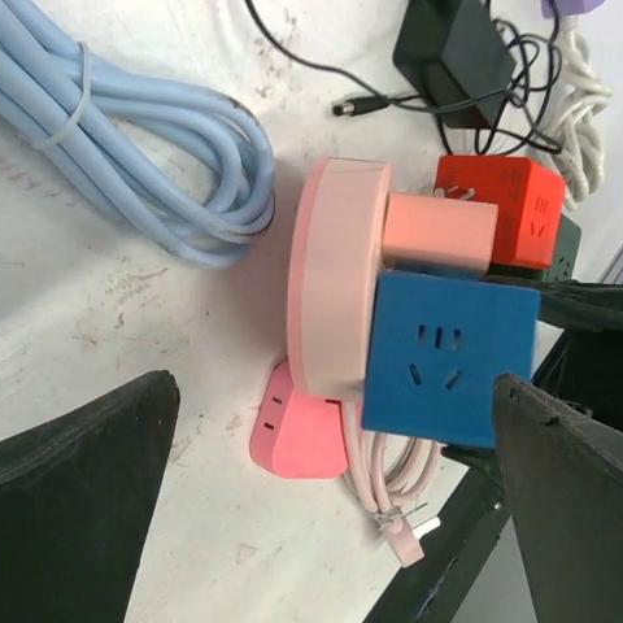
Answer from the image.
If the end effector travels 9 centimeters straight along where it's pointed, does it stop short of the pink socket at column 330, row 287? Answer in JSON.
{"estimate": false}
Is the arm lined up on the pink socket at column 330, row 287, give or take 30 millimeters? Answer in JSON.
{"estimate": true}
